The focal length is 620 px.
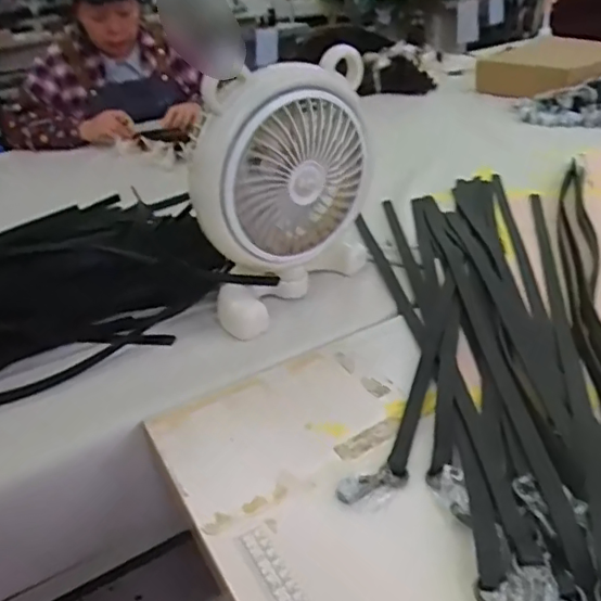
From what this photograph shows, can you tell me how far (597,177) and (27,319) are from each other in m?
0.868

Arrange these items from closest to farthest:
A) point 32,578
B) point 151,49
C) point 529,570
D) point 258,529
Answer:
point 529,570 < point 258,529 < point 32,578 < point 151,49

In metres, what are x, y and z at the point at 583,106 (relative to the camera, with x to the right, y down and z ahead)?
(0.587, -0.402, 1.281)

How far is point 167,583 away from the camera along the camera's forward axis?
0.722 metres

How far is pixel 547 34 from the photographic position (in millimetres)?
1785

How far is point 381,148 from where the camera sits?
123.9 cm

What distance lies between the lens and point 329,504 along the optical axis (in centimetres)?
46.1

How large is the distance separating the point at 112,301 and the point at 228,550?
0.394 m

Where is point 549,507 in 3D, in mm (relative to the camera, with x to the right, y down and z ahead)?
(171, 142, 422)

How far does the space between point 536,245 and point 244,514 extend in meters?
0.523

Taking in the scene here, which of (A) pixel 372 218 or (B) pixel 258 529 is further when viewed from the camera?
(A) pixel 372 218

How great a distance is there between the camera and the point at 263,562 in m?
0.424

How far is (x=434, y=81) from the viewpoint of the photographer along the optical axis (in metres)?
1.768

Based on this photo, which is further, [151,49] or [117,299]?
[151,49]

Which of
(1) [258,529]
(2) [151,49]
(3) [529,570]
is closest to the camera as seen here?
(3) [529,570]

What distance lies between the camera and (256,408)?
576 millimetres

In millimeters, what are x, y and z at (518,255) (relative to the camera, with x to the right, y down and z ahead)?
(268, -55, 760)

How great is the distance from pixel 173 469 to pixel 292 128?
0.359 metres

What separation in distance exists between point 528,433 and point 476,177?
0.677 meters

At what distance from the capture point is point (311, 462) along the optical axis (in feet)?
1.646

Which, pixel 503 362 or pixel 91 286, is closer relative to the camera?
pixel 503 362

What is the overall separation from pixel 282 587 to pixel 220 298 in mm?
367

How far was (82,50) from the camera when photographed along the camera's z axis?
169.2 cm
